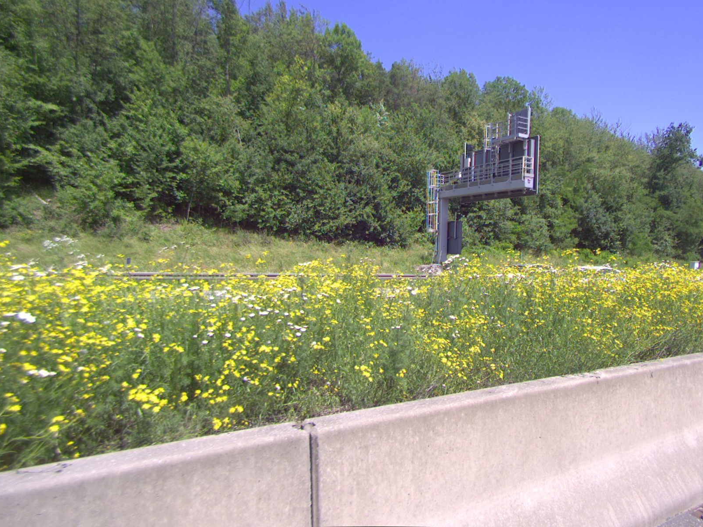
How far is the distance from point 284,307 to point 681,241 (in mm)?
79382

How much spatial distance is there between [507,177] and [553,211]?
92.9 feet

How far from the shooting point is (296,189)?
108 feet

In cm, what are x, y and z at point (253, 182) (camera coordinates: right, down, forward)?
(-704, -561, 3197)

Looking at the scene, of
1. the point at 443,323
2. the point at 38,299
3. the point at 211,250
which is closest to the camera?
the point at 38,299

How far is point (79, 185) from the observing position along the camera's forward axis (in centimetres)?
3001

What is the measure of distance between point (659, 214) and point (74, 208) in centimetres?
7293

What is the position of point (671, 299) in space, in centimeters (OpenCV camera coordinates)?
(297, 32, 384)

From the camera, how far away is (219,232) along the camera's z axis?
30.6m

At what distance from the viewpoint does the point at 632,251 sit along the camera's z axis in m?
55.6

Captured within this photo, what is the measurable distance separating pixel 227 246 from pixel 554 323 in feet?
86.2

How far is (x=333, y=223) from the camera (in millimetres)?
33707

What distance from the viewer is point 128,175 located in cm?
2734

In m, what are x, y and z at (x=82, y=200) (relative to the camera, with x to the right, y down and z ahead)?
(-15.22, -3.43, 25.59)

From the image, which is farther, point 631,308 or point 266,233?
point 266,233

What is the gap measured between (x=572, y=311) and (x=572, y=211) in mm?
55448

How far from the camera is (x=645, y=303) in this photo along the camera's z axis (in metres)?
3.57

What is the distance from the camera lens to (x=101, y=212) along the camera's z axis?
26.6 meters

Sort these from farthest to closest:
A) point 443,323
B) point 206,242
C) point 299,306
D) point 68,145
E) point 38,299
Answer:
point 68,145
point 206,242
point 443,323
point 299,306
point 38,299

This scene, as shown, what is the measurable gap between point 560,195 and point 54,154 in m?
59.9

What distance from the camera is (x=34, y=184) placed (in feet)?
99.0

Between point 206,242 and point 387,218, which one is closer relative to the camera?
point 206,242

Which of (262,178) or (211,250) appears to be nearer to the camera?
(211,250)
